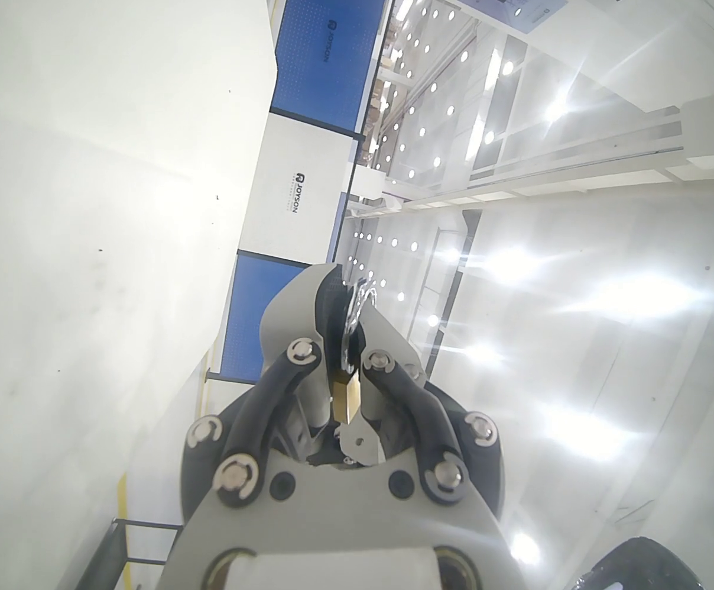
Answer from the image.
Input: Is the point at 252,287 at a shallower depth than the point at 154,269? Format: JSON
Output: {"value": false}
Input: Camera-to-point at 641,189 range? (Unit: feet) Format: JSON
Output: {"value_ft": 7.8}
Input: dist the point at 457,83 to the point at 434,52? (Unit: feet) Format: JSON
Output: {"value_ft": 3.2}
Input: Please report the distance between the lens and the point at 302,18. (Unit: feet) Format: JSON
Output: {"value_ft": 7.9}
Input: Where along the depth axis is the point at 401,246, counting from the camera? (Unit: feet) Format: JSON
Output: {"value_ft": 20.3}
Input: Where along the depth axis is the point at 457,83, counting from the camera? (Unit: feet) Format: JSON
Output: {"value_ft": 16.1}
